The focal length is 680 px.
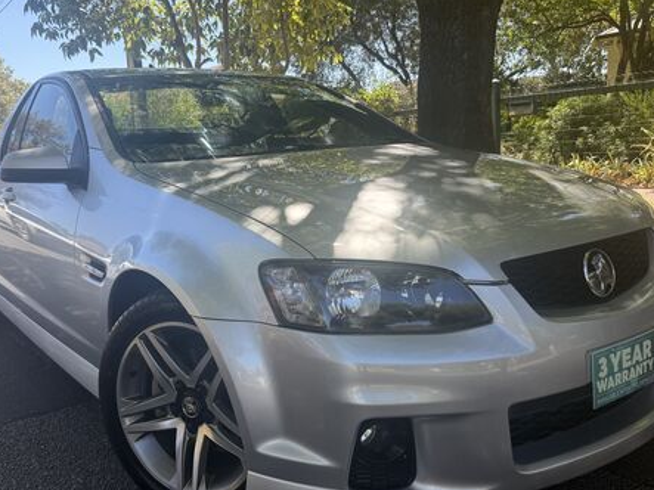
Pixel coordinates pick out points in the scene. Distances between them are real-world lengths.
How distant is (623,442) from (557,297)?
0.46 metres

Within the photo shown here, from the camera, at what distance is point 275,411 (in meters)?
1.82

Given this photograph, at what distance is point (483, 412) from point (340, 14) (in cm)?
998

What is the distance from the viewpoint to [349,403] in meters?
1.71

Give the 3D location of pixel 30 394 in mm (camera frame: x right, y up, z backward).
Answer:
(-1501, -758, -3396)

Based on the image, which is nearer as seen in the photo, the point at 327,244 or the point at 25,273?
the point at 327,244

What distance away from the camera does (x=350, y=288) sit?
1.82 meters

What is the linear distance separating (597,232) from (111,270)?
1.63 m

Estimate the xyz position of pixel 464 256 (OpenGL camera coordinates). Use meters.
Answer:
(0.37, -0.03, -1.89)

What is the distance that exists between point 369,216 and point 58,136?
193 cm

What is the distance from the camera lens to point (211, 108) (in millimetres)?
3202

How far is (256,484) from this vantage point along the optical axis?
1.89m

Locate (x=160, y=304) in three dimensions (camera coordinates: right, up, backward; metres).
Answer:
(-0.54, -0.19, -2.18)

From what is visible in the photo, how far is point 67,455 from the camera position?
8.95 ft

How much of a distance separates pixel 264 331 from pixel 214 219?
1.48 feet

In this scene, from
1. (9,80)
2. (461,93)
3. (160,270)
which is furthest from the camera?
(9,80)

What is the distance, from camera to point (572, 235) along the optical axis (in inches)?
82.4

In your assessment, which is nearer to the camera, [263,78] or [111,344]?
[111,344]

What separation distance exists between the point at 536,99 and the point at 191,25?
5.47 metres

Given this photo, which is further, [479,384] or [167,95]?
[167,95]

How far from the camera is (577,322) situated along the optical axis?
1896mm

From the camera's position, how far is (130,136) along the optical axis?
284 cm

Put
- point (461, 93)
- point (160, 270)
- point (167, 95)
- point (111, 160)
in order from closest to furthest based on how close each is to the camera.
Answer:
point (160, 270)
point (111, 160)
point (167, 95)
point (461, 93)
